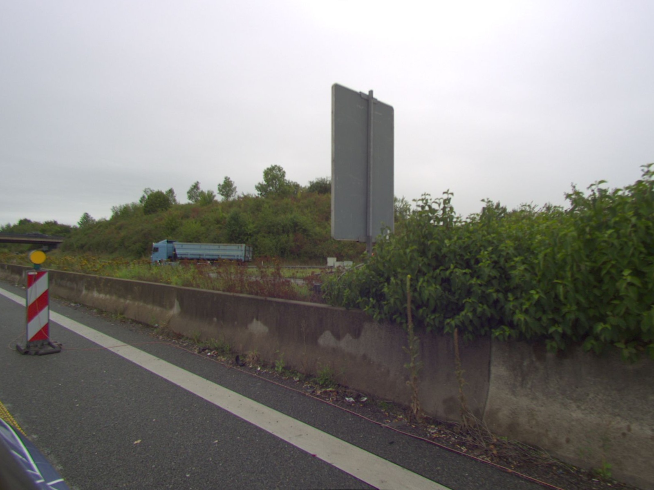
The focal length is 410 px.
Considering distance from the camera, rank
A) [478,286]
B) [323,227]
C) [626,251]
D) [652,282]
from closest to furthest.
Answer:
1. [652,282]
2. [626,251]
3. [478,286]
4. [323,227]

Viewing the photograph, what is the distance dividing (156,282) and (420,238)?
7120 millimetres

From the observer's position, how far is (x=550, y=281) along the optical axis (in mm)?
2876

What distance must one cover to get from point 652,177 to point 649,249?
49 centimetres

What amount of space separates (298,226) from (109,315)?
58.8 m

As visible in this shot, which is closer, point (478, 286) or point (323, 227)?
point (478, 286)

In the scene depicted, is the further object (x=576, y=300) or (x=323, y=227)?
(x=323, y=227)

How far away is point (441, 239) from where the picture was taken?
141 inches

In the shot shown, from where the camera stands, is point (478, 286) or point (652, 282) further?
point (478, 286)

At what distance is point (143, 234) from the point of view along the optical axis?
3124 inches

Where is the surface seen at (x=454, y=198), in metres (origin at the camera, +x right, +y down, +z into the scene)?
(1.22, -0.43, 3.86)

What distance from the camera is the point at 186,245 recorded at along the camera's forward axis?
5657cm

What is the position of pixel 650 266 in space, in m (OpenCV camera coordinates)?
(2.02, 0.13, 2.45)

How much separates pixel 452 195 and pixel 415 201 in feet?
1.18

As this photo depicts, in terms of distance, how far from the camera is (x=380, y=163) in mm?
5825

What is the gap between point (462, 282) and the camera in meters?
3.48

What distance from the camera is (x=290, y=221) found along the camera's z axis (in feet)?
223

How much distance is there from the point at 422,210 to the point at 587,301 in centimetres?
173

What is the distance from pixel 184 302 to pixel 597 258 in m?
6.36

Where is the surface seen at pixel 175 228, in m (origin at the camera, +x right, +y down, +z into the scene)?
(-27.98, -3.05, 76.96)

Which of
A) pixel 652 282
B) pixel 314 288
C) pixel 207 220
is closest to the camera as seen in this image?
pixel 652 282

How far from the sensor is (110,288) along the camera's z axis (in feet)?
32.6

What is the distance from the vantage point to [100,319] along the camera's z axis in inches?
359
